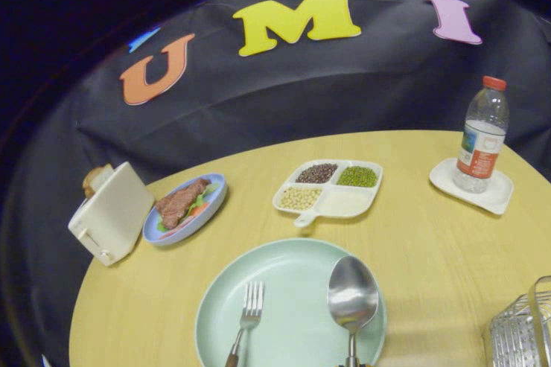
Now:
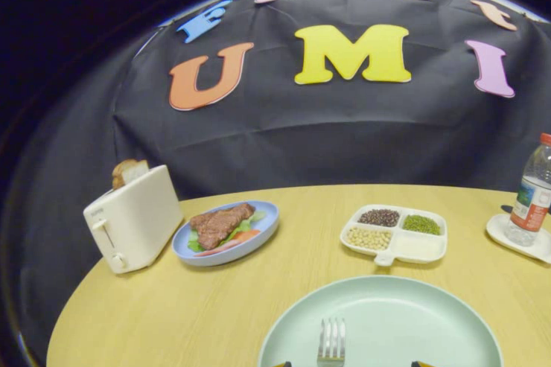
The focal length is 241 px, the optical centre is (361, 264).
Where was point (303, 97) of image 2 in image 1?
[250, 66]
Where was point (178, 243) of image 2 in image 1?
[148, 229]
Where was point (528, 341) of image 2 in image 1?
[444, 304]
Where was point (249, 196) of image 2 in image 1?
[208, 168]
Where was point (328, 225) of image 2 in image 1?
[272, 186]
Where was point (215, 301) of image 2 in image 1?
[178, 274]
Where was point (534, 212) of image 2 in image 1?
[479, 158]
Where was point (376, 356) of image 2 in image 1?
[283, 312]
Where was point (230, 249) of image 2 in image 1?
[186, 225]
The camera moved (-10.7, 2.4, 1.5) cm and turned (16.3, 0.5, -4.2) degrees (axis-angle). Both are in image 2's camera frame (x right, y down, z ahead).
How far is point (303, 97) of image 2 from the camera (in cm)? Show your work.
Match in image 1: (250, 66)
Lens distortion: too large to triangulate
Depth ≈ 52.2 cm
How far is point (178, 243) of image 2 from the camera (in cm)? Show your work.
Match in image 1: (148, 229)
Lens distortion: too large to triangulate
Depth ≈ 32.3 cm
